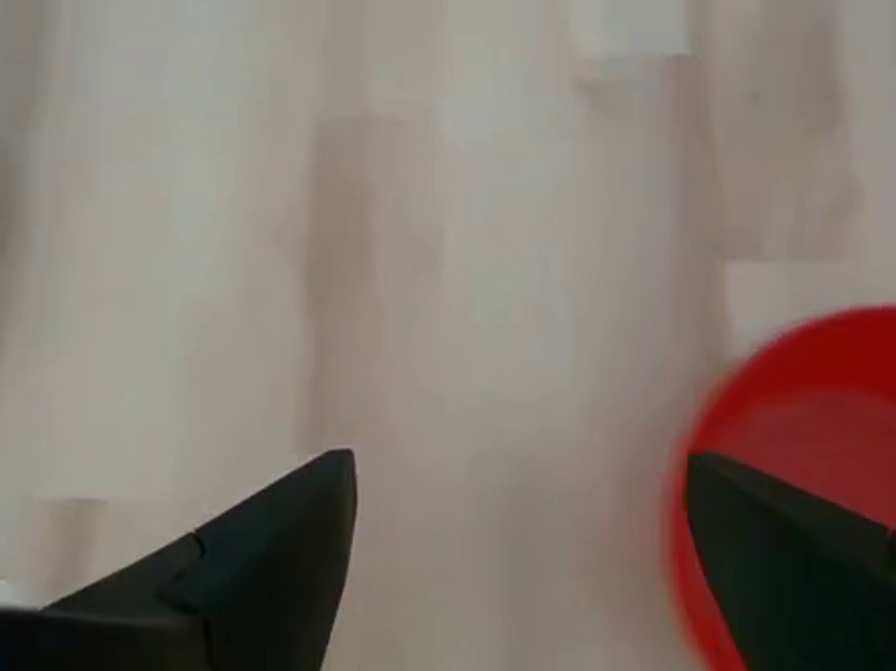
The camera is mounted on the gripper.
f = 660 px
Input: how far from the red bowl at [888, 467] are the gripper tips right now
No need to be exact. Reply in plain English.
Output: The distance separating the red bowl at [888, 467] from the fingertips is 6 in.
